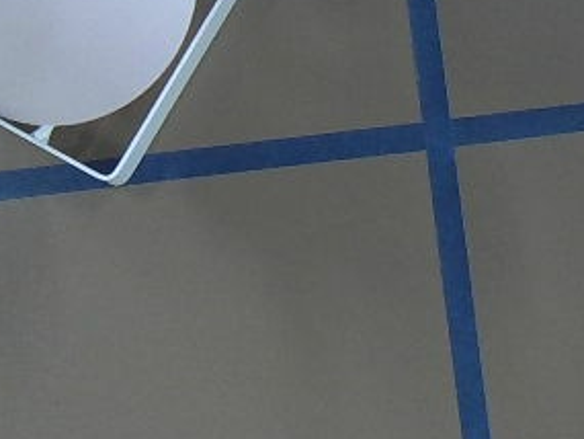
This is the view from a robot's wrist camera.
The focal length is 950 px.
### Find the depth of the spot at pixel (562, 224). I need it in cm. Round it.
approx. 33 centimetres

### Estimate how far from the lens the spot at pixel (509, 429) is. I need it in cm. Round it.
approx. 32 centimetres

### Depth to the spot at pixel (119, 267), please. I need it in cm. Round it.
approx. 34 centimetres

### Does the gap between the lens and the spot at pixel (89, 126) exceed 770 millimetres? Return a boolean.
false

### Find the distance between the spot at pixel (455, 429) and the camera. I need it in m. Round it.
approx. 0.32 metres

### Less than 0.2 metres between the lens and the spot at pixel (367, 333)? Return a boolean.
false

